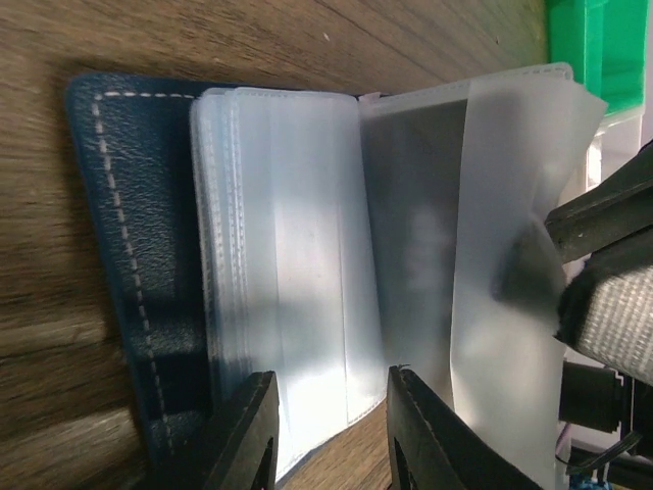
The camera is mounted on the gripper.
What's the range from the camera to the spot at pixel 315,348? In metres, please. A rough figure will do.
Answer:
About 0.10 metres from the camera.
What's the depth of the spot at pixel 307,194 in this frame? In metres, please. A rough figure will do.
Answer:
Its depth is about 0.10 metres.
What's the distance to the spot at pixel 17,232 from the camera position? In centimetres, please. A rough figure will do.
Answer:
Roughly 6 centimetres from the viewpoint.
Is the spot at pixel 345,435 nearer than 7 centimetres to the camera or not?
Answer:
No
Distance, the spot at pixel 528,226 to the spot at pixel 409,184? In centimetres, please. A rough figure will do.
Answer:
Close to 3 centimetres.
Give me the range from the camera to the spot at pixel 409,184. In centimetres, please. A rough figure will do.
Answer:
Close to 11 centimetres.
